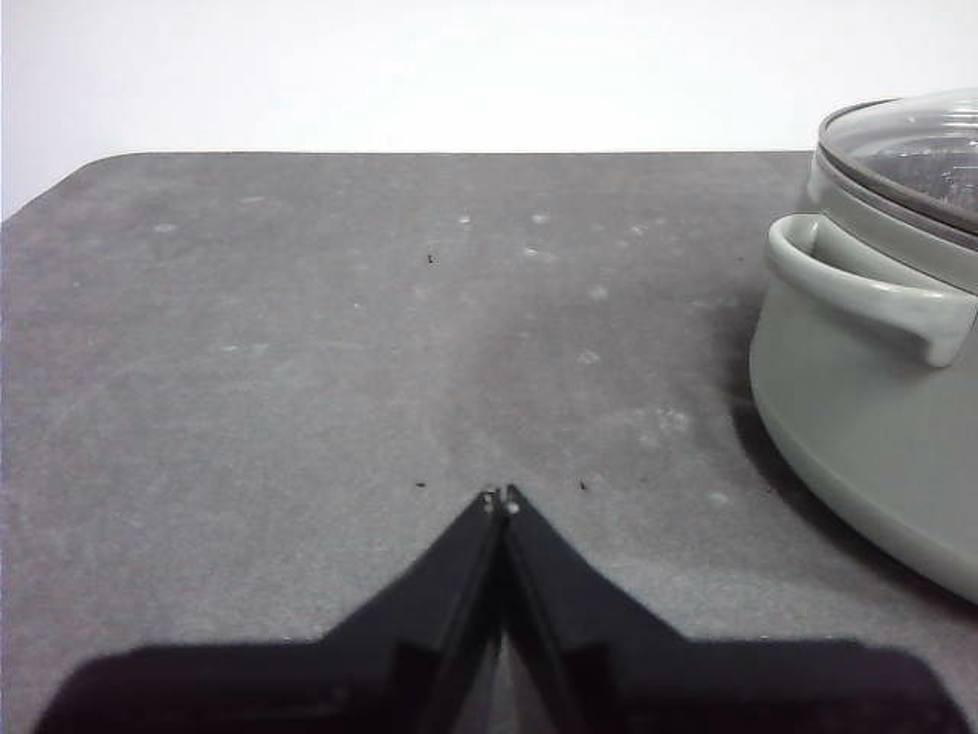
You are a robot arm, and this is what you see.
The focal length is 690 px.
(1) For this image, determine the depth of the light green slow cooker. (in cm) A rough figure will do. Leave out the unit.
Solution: 24
